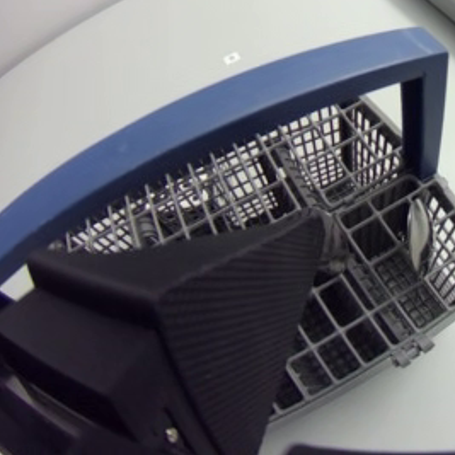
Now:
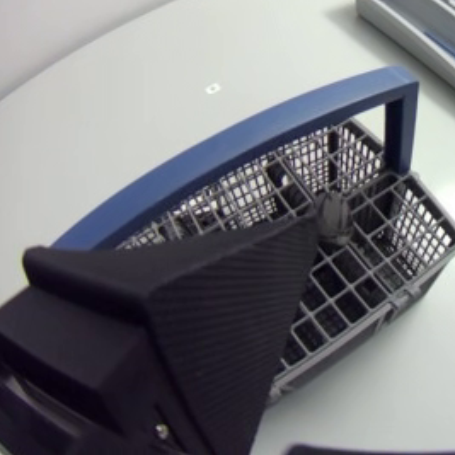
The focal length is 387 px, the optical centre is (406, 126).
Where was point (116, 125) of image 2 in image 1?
[126, 96]
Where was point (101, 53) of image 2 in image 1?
[121, 18]
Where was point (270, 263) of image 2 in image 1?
on the gripper
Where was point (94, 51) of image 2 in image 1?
[115, 16]
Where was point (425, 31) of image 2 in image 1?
out of view
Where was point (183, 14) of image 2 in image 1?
out of view
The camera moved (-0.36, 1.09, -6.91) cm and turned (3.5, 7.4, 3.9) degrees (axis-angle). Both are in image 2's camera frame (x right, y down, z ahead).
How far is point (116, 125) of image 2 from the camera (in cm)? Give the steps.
Same point in image 1: (126, 96)
Lens distortion: too large to triangulate
Depth by eye ≈ 38.5 cm
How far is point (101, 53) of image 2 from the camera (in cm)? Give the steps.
Same point in image 1: (121, 18)
Lens distortion: too large to triangulate
Depth by eye ≈ 45.9 cm
